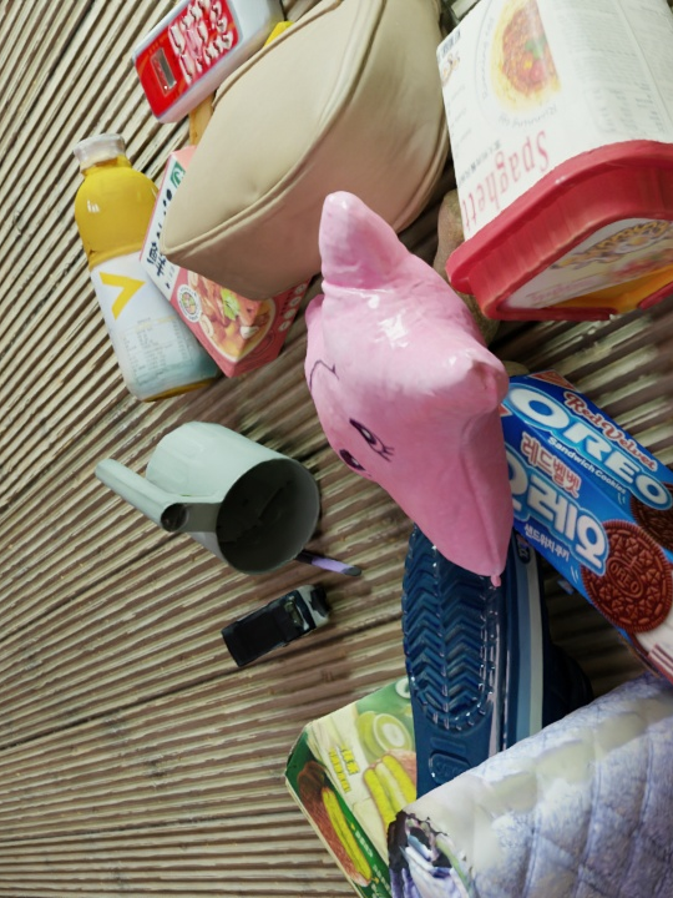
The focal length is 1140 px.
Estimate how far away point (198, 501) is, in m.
0.744
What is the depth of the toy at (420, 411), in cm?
51.9
